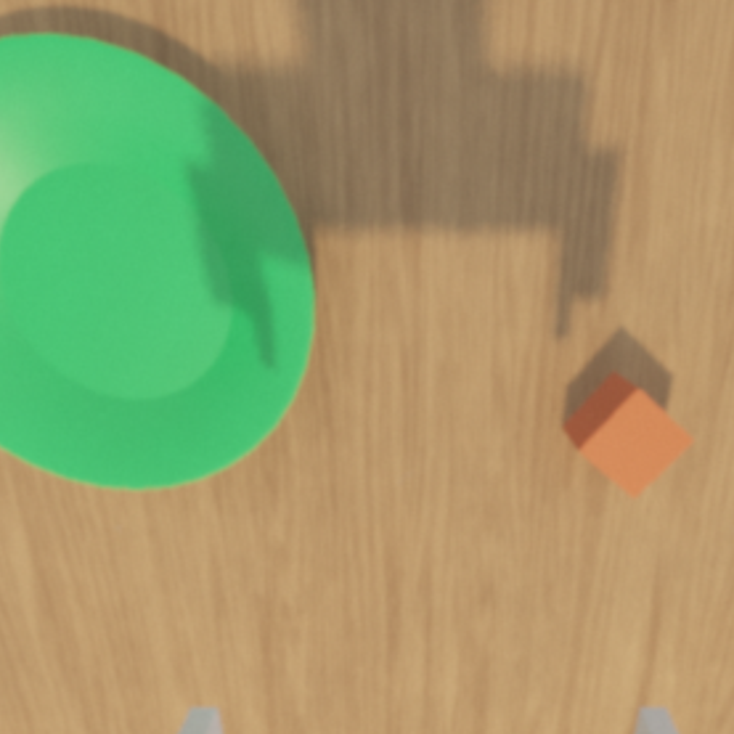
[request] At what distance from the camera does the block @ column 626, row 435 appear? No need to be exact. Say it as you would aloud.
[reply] two hundred seven millimetres
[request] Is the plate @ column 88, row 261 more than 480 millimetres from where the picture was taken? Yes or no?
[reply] no
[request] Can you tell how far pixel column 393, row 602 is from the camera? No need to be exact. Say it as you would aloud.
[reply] two hundred sixty millimetres
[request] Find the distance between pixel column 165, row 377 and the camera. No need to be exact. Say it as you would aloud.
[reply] two hundred forty-six millimetres
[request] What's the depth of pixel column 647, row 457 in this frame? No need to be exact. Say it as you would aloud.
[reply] two hundred eight millimetres
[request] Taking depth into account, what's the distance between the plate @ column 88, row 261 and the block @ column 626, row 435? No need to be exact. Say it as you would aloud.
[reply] one hundred ninety-seven millimetres
